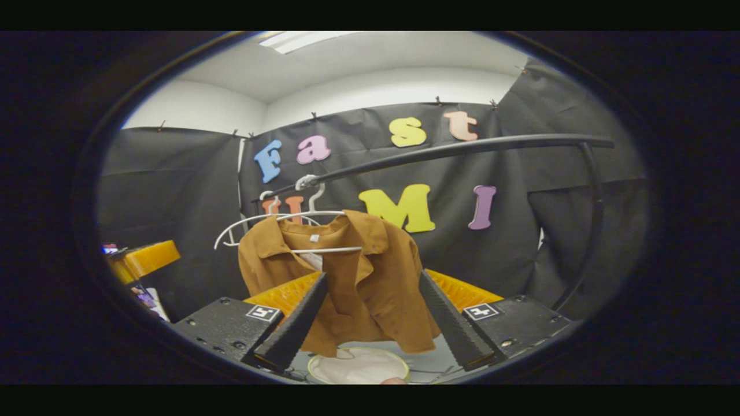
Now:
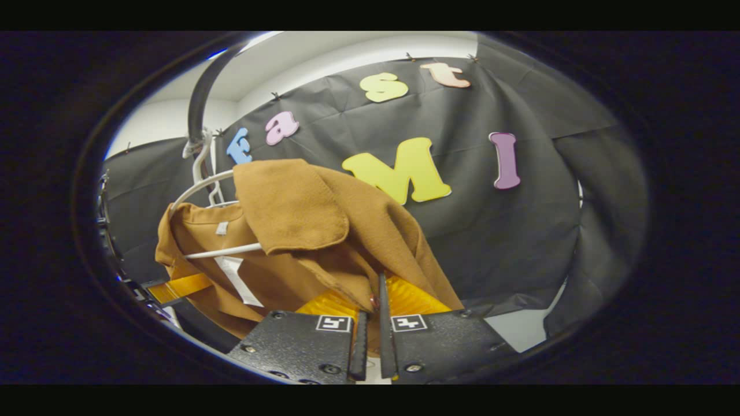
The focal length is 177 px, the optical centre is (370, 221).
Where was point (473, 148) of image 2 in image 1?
[460, 196]
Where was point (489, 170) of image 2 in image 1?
[468, 214]
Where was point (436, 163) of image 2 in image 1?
[429, 205]
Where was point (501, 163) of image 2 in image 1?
[478, 210]
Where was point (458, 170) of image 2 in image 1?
[444, 212]
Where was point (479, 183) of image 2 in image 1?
[458, 223]
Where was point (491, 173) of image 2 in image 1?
[469, 217]
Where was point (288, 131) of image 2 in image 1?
[320, 156]
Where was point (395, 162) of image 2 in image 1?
[399, 200]
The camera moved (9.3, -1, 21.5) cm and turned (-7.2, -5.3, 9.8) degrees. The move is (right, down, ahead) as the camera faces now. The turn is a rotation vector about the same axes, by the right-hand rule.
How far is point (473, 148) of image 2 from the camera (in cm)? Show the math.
In image 1: (460, 196)
Lens distortion: too large to triangulate
Depth ≈ 46.6 cm
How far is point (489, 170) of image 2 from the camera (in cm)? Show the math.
In image 1: (468, 214)
Lens distortion: too large to triangulate
Depth ≈ 47.9 cm
